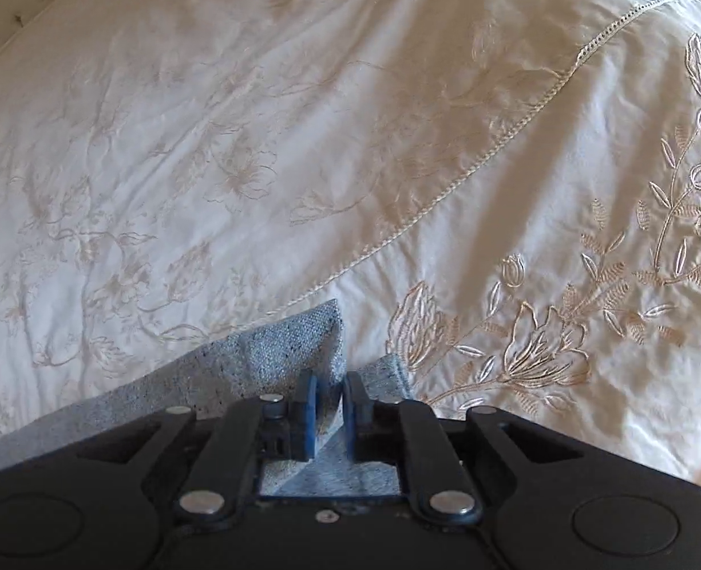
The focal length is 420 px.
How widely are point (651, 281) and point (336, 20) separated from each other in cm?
48.0

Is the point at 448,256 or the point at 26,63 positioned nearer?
the point at 448,256

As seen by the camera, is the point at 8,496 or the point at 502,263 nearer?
the point at 8,496

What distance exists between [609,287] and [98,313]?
17.75 inches

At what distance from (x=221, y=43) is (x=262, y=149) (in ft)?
0.961

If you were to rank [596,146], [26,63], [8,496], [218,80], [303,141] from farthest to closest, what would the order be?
1. [26,63]
2. [218,80]
3. [303,141]
4. [596,146]
5. [8,496]

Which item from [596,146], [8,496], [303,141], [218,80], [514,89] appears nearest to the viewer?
[8,496]

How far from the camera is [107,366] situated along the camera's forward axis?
1.183 ft

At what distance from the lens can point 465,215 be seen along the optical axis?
291mm

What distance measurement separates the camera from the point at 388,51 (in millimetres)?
402

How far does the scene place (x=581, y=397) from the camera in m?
0.221

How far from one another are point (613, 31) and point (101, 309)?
1.730 ft

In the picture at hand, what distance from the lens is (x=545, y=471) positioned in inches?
2.44

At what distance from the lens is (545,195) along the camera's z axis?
255 millimetres

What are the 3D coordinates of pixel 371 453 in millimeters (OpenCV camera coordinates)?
(5, 40, 97)

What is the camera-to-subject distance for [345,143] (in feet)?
1.296

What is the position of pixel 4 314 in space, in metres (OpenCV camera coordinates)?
(-0.461, 0.043, 0.438)

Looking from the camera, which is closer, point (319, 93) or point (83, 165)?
point (319, 93)

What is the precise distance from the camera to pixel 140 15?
31.23 inches

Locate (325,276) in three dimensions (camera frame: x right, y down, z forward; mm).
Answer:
(-19, -7, 329)

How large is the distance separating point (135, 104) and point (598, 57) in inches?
24.16

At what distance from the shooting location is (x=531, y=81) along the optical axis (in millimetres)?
274

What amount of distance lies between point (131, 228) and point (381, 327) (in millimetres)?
316
